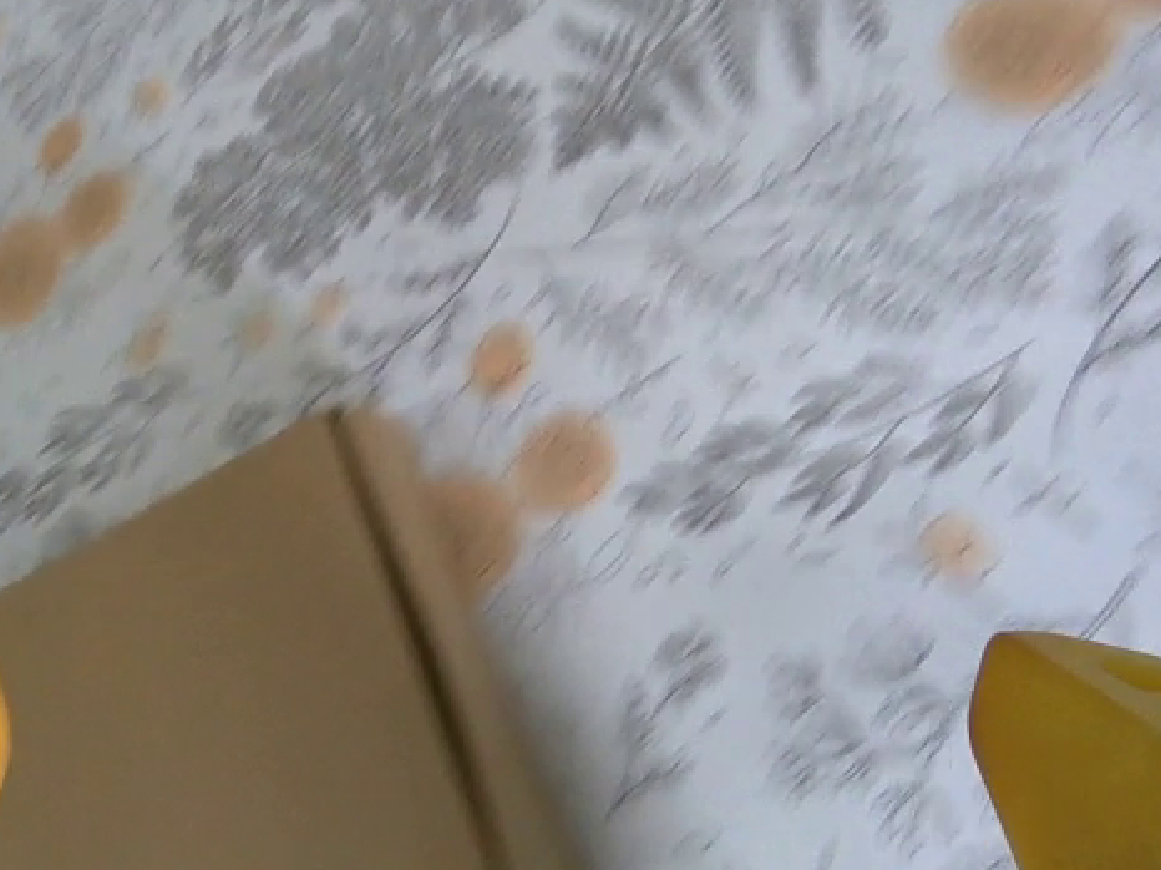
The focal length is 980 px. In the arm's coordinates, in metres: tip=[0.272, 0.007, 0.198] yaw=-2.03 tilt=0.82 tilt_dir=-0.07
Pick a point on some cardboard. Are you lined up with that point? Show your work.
Cardboard: at (262, 731)
Where the gripper would land if lowered straight down: (754, 647)
Error right in the image ≈ -0.127 m
Error up in the image ≈ -0.020 m
Image right, in the arm's axes = (cos(yaw), sin(yaw)) = (cos(-2.03), sin(-2.03)) = (-0.443, -0.896)
Image up, in the arm's axes = (-sin(yaw), cos(yaw)) = (0.896, -0.443)
Move = error right × image right + error up × image up = -0.127 × (-0.443, -0.896) + (-0.020) × (0.896, -0.443) = (0.038, 0.123) m
Goal = tip + move = (0.272, 0.007) + (0.038, 0.123) = (0.310, 0.130) m
Length of the move = √(0.038² + 0.123²) = 0.129 m
Lined up (within 0.02 m)? 0.129 ≥ 0.02, so no
